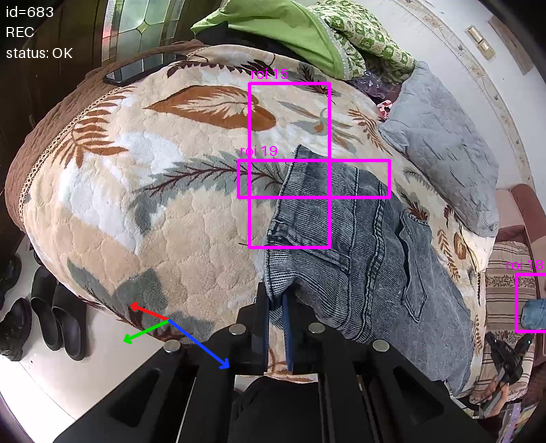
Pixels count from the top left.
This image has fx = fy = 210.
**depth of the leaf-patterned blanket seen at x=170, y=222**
153 millimetres.

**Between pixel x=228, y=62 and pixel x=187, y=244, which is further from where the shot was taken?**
Pixel x=228, y=62.

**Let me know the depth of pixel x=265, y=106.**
271 millimetres.

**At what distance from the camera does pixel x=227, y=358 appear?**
61 millimetres.

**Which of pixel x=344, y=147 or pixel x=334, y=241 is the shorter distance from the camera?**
Pixel x=334, y=241.

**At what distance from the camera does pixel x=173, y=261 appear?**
147 millimetres.

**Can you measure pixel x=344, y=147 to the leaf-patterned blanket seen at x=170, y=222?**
283 millimetres.

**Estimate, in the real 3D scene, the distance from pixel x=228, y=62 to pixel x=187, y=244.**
351 millimetres.

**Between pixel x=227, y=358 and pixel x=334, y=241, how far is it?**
112 millimetres.

